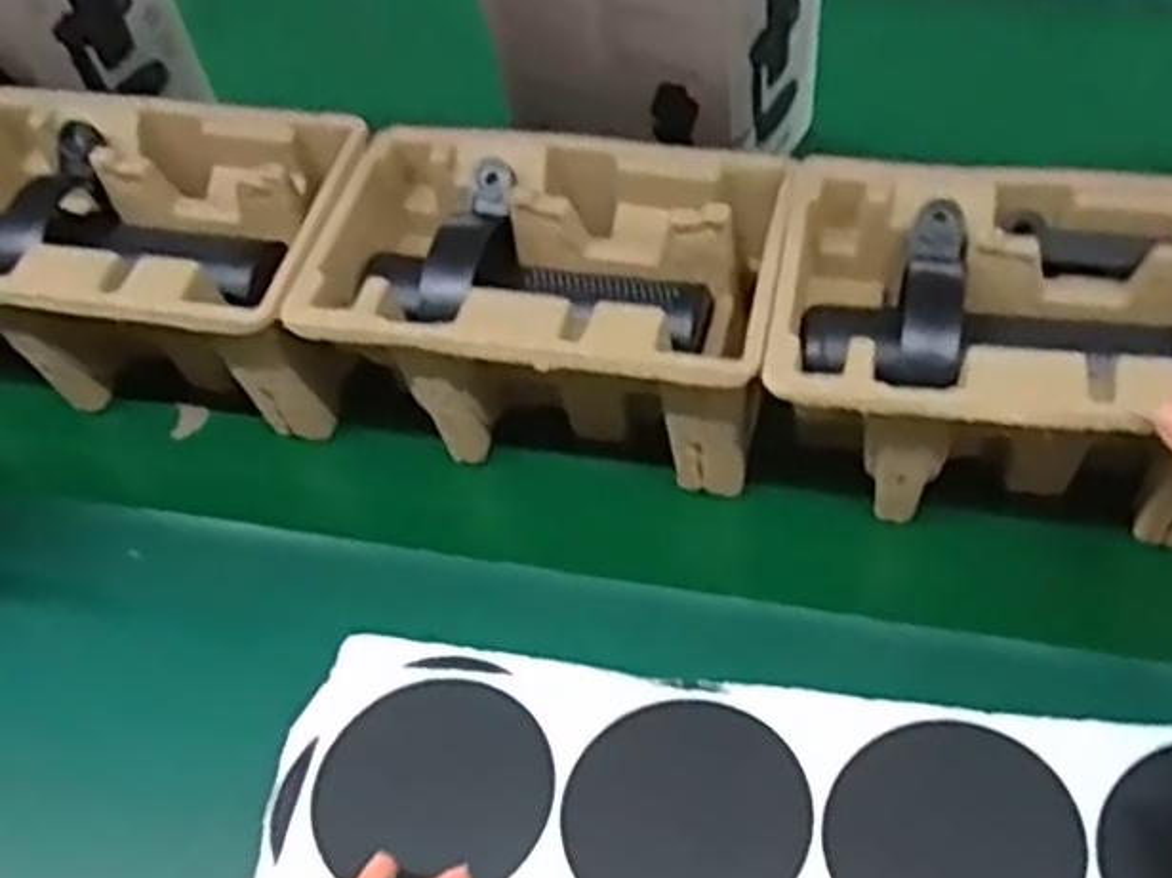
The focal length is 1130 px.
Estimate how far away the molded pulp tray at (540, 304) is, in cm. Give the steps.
Opposite edges: (301, 268), (769, 331)
Real size ≈ 23.9 cm
Size in the image = √((769 - 301)² + (331 - 268)²) = 472 px
Distance from the camera = focal length × real size / size in the image = 1130 × 23.9 / 472 = 57.2 cm
